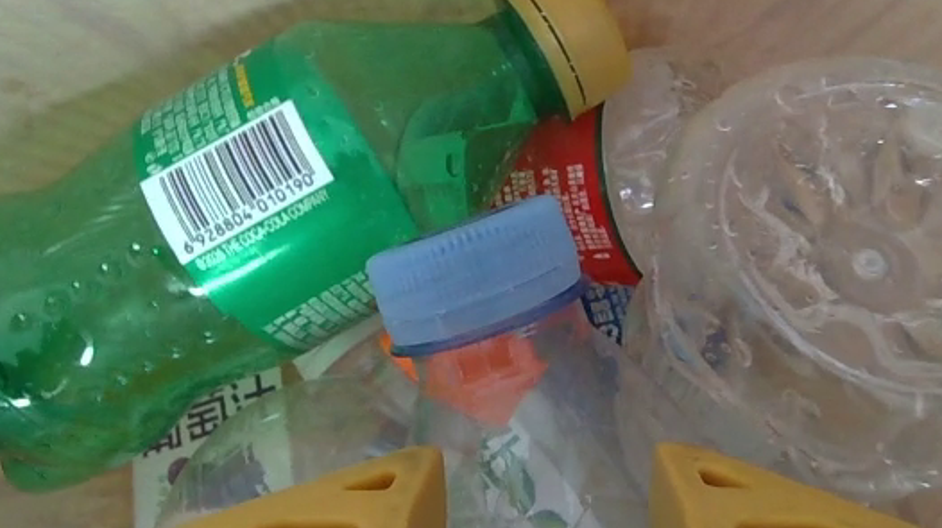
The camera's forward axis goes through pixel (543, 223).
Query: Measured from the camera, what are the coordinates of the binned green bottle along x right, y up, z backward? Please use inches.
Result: (-2.4, -0.2, -4.9)
